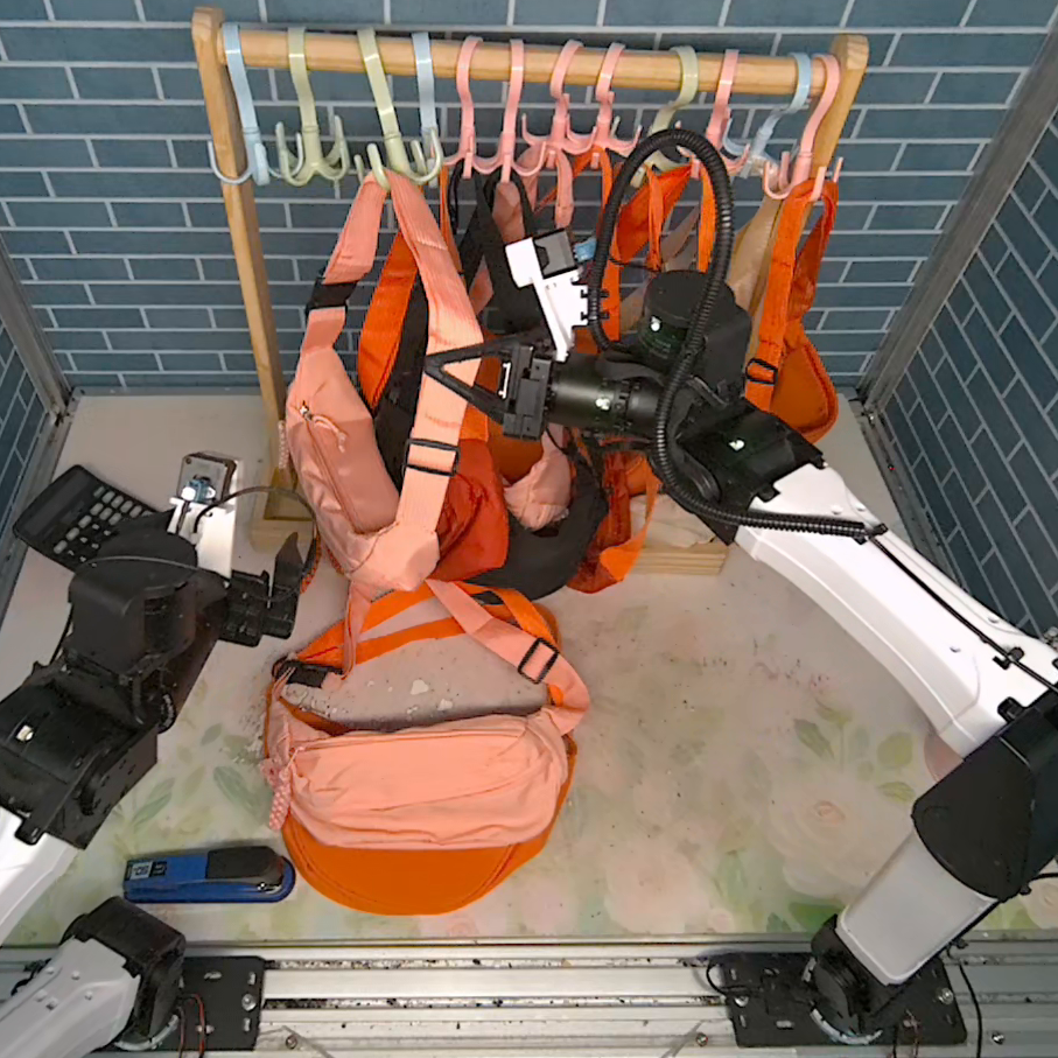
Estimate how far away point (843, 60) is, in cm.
67.2
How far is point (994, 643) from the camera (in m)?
0.472
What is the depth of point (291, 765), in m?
0.797
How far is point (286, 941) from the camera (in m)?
0.793
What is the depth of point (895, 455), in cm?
123.4
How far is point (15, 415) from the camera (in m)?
1.170
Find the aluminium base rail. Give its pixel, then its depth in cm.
(895, 1045), 73.0 cm
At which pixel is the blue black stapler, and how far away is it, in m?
(147, 874), 0.788 m
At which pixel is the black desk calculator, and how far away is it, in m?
(83, 518), 1.062 m
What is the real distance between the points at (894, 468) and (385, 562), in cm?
84.7
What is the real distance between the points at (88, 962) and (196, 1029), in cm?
16.6
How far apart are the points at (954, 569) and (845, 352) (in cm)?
32.8
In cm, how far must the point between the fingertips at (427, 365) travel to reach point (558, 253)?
13.3
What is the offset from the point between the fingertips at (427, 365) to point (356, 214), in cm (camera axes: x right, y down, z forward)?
-6.1, -13.7, 6.5
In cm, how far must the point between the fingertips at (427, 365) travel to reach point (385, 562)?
18.6
